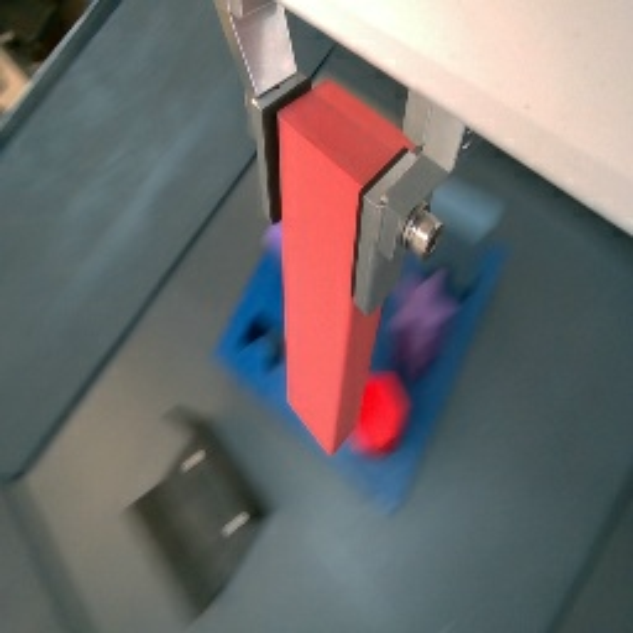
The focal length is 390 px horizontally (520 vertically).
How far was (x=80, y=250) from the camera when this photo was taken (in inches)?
19.13

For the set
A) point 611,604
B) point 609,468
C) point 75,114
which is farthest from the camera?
point 75,114

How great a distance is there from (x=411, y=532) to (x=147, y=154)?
1.516 feet

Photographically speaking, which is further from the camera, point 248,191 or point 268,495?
point 248,191

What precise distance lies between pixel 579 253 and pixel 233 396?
1.356ft

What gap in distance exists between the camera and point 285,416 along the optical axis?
1.312 feet

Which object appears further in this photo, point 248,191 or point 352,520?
point 248,191

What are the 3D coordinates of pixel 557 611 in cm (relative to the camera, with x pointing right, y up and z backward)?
(22.9, -20.5, -35.2)

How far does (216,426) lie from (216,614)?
0.500 feet

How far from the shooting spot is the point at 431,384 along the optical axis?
14.80 inches

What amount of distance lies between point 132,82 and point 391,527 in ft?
1.632

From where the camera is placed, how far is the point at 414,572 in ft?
1.263

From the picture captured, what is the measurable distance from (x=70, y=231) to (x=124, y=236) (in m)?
0.062

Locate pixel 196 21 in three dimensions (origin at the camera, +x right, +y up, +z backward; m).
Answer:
(-0.145, 0.285, -0.492)

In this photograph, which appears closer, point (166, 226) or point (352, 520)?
point (352, 520)

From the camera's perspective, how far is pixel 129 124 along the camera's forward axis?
483 millimetres

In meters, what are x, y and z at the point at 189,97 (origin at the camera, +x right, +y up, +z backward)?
(-0.157, 0.215, -0.502)

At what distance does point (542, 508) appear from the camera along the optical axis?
1.225 feet

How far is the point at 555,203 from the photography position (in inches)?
17.31

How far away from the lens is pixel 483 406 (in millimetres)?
407

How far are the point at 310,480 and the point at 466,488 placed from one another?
0.535 ft

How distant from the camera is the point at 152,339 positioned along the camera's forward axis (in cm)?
51.3

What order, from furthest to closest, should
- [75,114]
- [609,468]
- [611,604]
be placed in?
[75,114], [609,468], [611,604]
